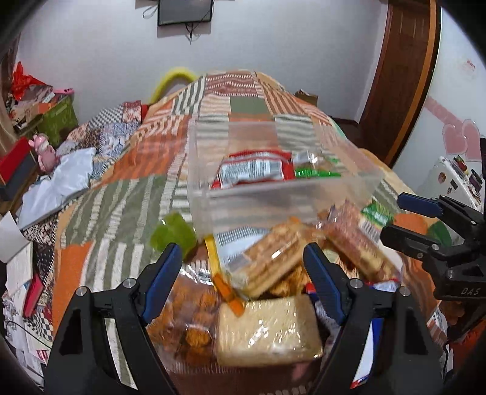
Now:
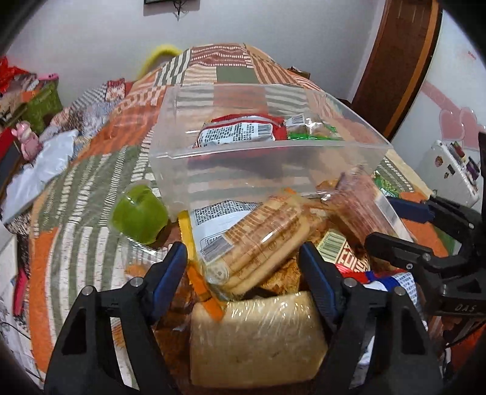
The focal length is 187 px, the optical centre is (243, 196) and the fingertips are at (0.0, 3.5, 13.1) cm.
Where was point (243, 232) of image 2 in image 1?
[258, 251]
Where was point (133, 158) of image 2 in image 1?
[160, 185]
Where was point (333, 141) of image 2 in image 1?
[331, 177]
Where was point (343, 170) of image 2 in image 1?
[336, 201]
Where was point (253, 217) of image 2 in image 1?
[265, 240]
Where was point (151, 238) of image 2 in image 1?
[182, 255]
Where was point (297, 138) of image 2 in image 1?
[302, 173]
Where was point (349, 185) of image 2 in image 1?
[337, 216]
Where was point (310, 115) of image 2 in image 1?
[315, 150]
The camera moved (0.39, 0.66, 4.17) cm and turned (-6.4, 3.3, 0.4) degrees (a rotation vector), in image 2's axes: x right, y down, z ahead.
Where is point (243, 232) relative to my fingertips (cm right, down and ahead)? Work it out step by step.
Same point in image 1: (258, 251)
Lens distortion: small
Corrected for the turn = (258, 251) rotated by (6.4, -3.3, -0.4) degrees = (247, 229)
Parallax in x = 247 − 243 = 4 px, too small to triangulate
Depth ≈ 11.4 cm
Right of the camera = (x − centre x) × depth / focal length = (243 − 243) × 11.4 / 187 = 0.0 cm
Down from the camera = (y − centre y) × depth / focal length = (232 − 196) × 11.4 / 187 = 2.2 cm
From the fingertips = (right, down, depth) − fingertips = (0.0, 2.2, 11.4) − (0.0, 3.5, 13.1) = (0.0, -1.3, -1.7) cm
Is that point where the fingertips would close? maybe
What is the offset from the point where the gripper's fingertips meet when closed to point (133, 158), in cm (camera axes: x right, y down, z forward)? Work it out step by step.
Same point in image 1: (160, 185)
Lens distortion: too large to triangulate
Depth ≈ 21.6 cm
Right of the camera ≈ -14.8 cm
Down from the camera ≈ -5.1 cm
From the fingertips = (right, down, depth) − fingertips = (-14.8, -5.1, 21.6) − (0.0, 3.5, 13.1) = (-14.8, -8.6, 8.5) cm
Is that point where the fingertips would close? no
